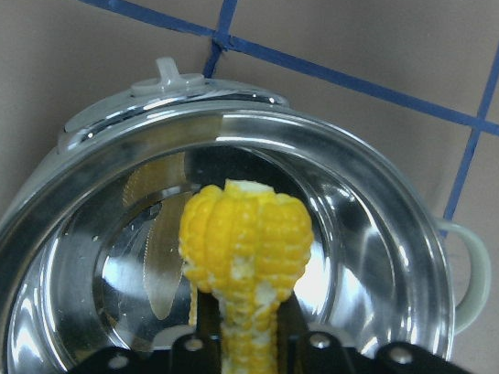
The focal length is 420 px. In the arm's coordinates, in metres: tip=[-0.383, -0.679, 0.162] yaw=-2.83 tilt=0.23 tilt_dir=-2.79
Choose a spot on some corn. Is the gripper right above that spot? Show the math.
Corn: at (245, 234)
Where the gripper would land: (178, 211)
Offset right in the image ≈ -0.004 m
Offset up in the image ≈ 0.034 m, ignoring height (the point only appears below the landing spot because of the viewpoint)
Image right, in the arm's axes = (cos(yaw), sin(yaw)) = (cos(-2.83), sin(-2.83)) = (-0.952, -0.307)
Image up, in the arm's axes = (-sin(yaw), cos(yaw)) = (0.307, -0.952)
Move = offset right × image right + offset up × image up = -0.004 × (-0.952, -0.307) + 0.034 × (0.307, -0.952) = (0.014, -0.031) m
Target = tip + move = (-0.383, -0.679) + (0.014, -0.031) = (-0.369, -0.710) m
Distance to move = √(0.014² + (-0.031)²) = 0.034 m
Lined up (within 0.02 m)? 0.034 ≥ 0.02, so no
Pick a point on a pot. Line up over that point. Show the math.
Pot: at (78, 277)
Where the gripper would land: (178, 211)
Offset right in the image ≈ -0.071 m
Offset up in the image ≈ -0.029 m
Image right, in the arm's axes = (cos(yaw), sin(yaw)) = (cos(-2.83), sin(-2.83)) = (-0.952, -0.307)
Image up, in the arm's axes = (-sin(yaw), cos(yaw)) = (0.307, -0.952)
Move = offset right × image right + offset up × image up = -0.071 × (-0.952, -0.307) + (-0.029) × (0.307, -0.952) = (0.059, 0.049) m
Target = tip + move = (-0.383, -0.679) + (0.059, 0.049) = (-0.324, -0.630) m
Distance to move = √(0.059² + 0.049²) = 0.077 m
Lined up before moving (within 0.02 m)? 0.077 ≥ 0.02, so no
